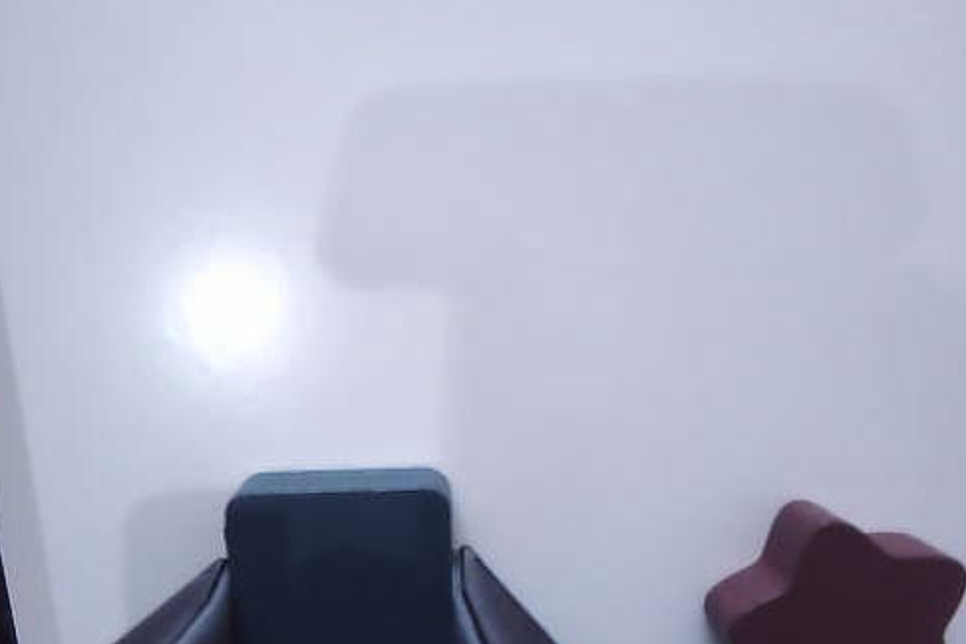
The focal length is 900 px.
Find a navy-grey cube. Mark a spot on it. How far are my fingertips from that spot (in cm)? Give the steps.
Where the fingertips would meet: at (342, 581), depth ≈ 13.7 cm
Navy-grey cube: at (338, 553), depth ≈ 12.4 cm
Ahead = object depth - fingertip depth = 12.4 - 13.7 = -1.3 cm
Right of the fingertips ≈ 0.0 cm
Down from the fingertips ≈ -0.6 cm
Total distance = sqrt(ahead^2 + right^2 + down^2) = sqrt((-1.3)^2 + 0.0^2 + (-0.6)^2) = 1.4 cm
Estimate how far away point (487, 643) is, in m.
0.106
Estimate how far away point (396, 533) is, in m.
0.123
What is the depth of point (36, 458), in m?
0.158
